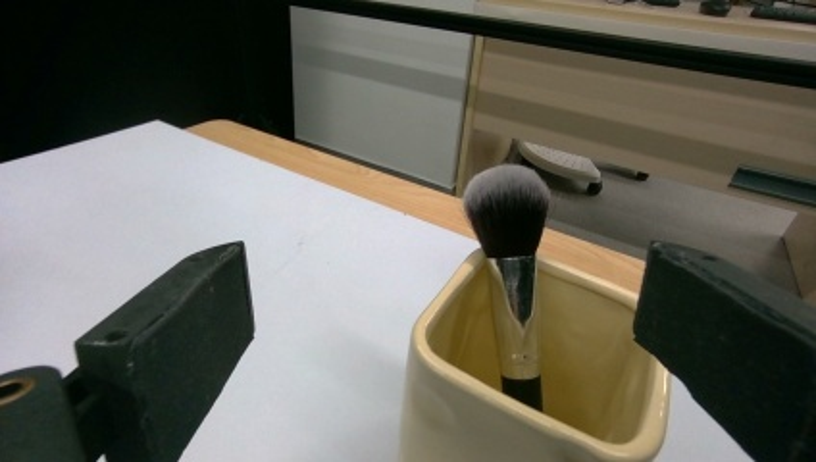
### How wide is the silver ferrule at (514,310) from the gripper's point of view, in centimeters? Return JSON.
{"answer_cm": 1.7}

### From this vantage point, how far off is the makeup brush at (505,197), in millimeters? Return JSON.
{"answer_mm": 165}

